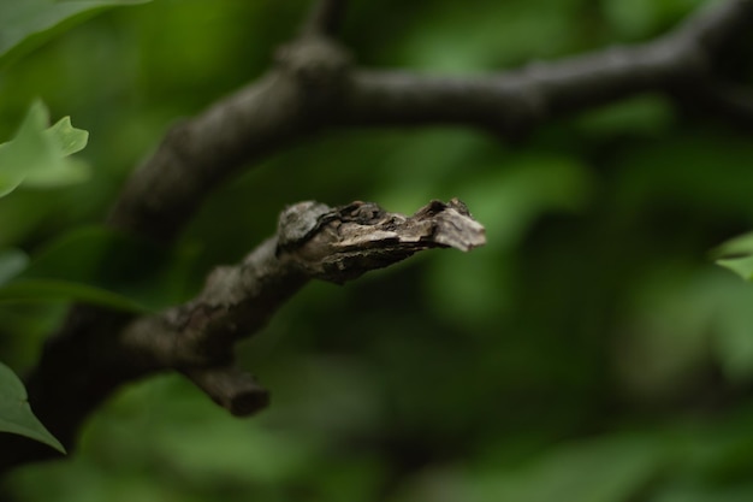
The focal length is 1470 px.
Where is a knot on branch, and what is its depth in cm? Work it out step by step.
Pixel: (369, 235)
Endpoints: (278, 244), (482, 228)
Apparent size = √((482 - 278)² + (244 - 228)²) = 205 px
Physical size ≈ 6.0 cm
Distance from the camera = focal length × physical size / apparent size = 1470 × 6.0 / 205 = 43.0 cm
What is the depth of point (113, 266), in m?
0.60
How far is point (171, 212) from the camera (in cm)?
62.1
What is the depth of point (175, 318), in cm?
51.7
